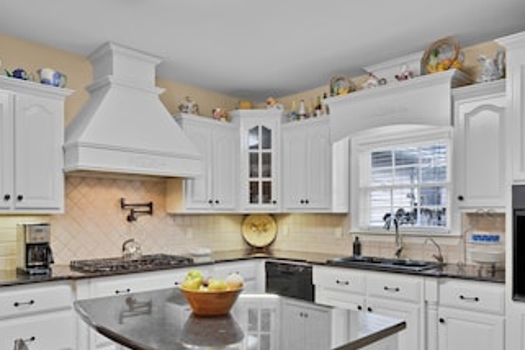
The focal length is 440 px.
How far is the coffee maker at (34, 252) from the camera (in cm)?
327.0
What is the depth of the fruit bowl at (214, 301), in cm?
177.9
